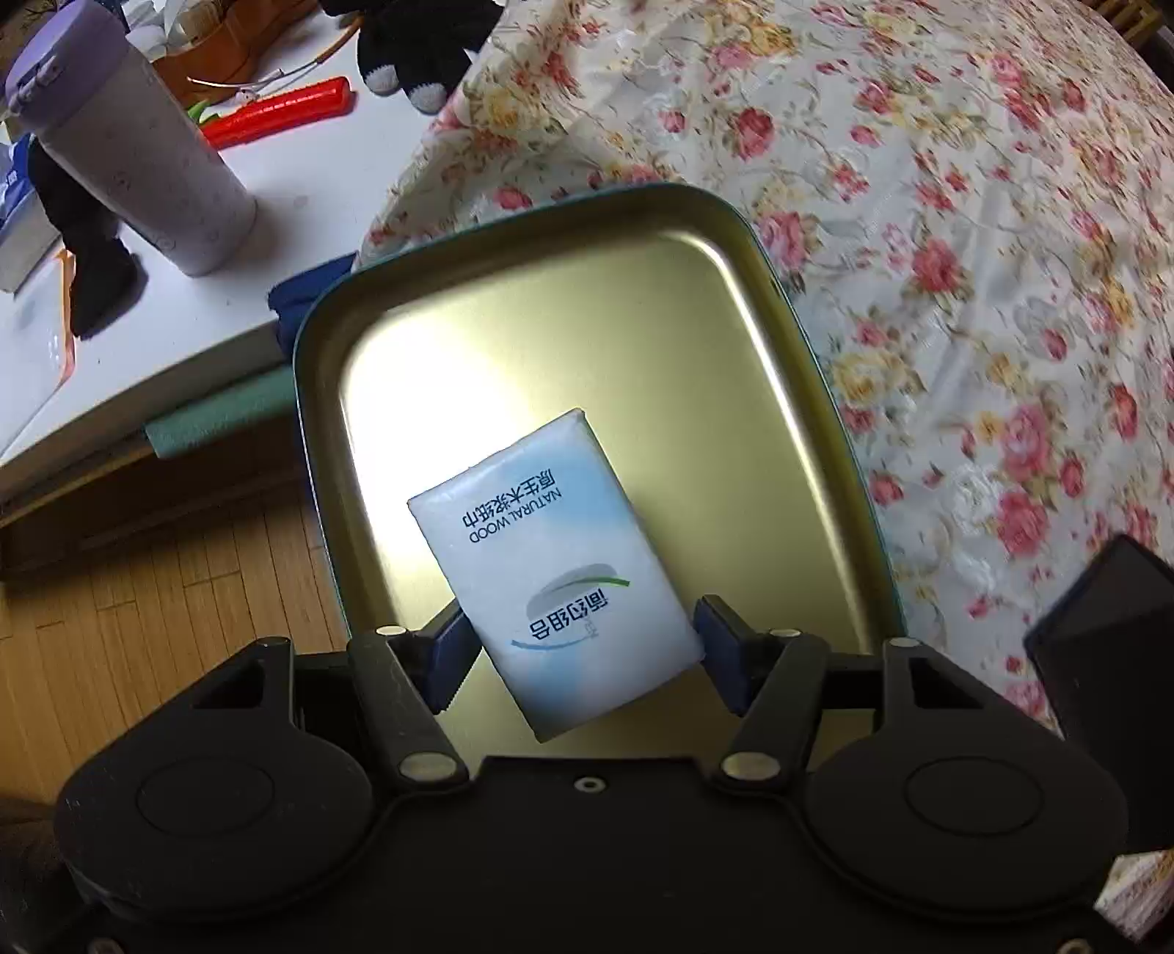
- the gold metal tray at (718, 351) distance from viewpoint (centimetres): 23
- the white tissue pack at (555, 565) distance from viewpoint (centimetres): 12
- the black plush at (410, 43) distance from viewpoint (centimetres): 25
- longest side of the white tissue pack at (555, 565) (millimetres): 67
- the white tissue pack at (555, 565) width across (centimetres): 5
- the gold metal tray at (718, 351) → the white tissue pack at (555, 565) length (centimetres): 14
